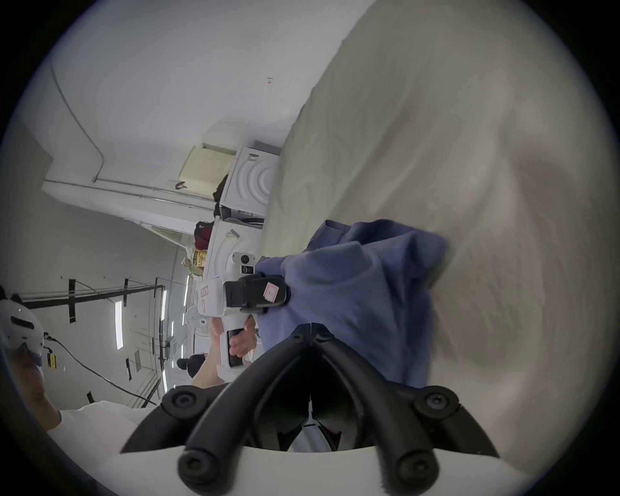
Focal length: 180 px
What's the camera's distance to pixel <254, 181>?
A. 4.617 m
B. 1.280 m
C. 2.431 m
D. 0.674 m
B
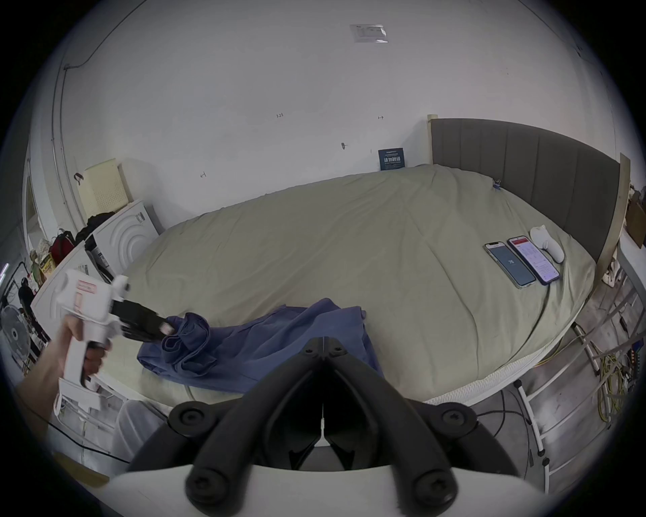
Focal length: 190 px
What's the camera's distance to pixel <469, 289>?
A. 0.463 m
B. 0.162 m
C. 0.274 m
C
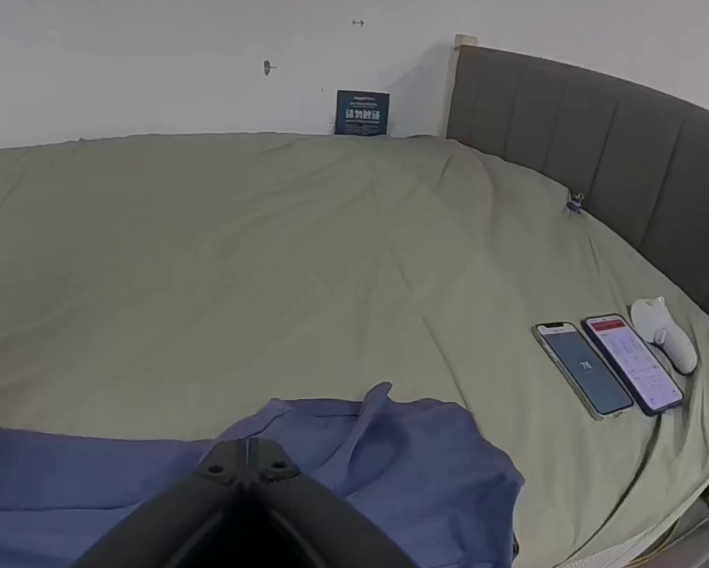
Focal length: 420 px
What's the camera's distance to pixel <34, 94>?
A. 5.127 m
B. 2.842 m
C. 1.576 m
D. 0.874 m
D
